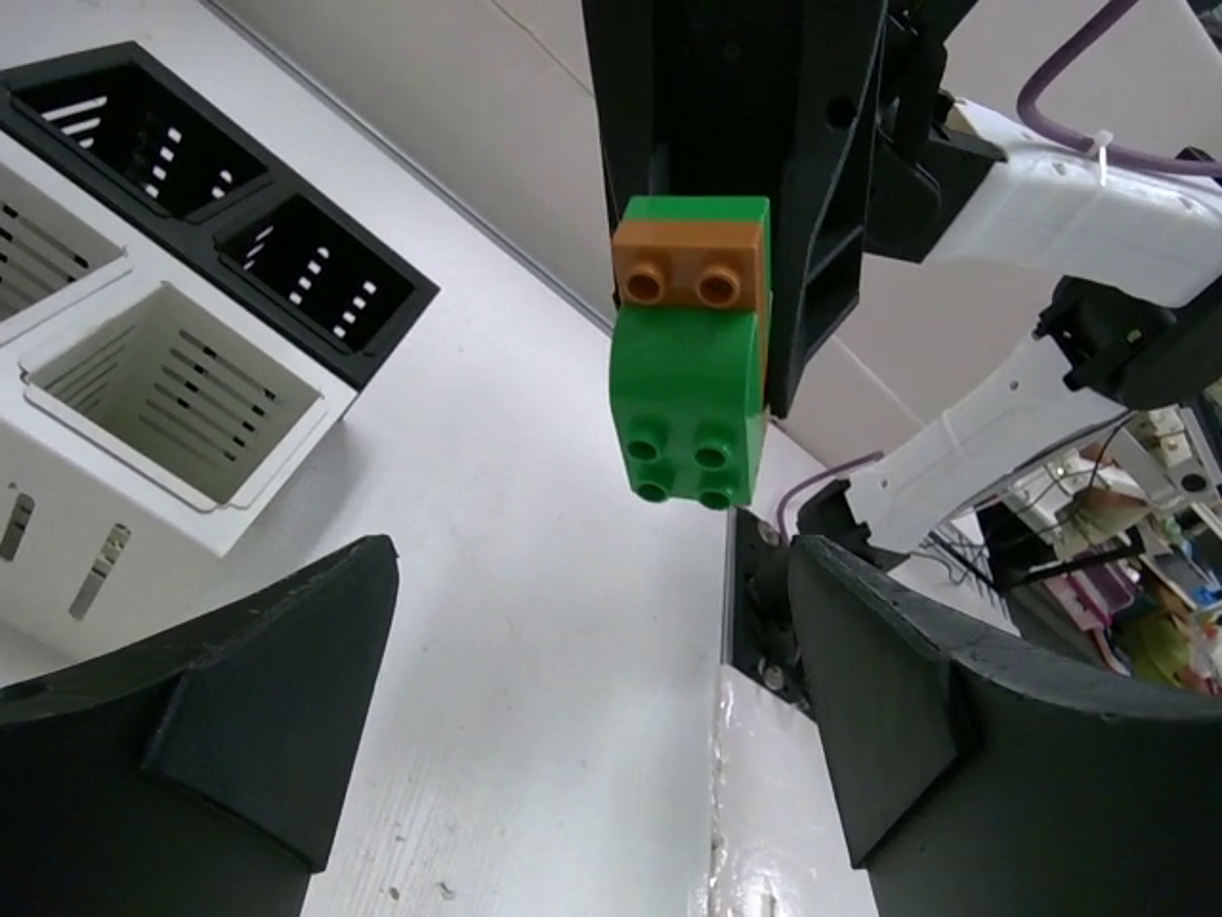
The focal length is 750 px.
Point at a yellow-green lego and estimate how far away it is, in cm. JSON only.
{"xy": [684, 363], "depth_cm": 16.4}
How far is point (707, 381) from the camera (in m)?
0.162
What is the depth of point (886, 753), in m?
0.096
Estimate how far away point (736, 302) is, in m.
0.162
